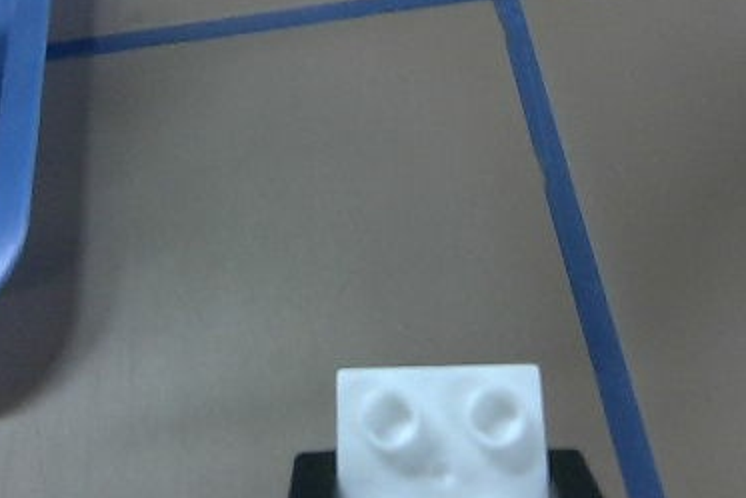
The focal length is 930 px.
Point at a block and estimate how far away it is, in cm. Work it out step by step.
Position in the image: (439, 447)
Edges: (338, 479), (547, 474)
Size in the image = sqrt((547 - 338)^2 + (479 - 474)^2) = 209 px
Actual size: about 3.1 cm
Distance = focal length * actual size / size in the image = 930 * 3.1 / 209 = 13.8 cm
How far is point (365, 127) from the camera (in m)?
0.34
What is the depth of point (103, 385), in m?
0.29
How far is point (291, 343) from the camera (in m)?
0.29
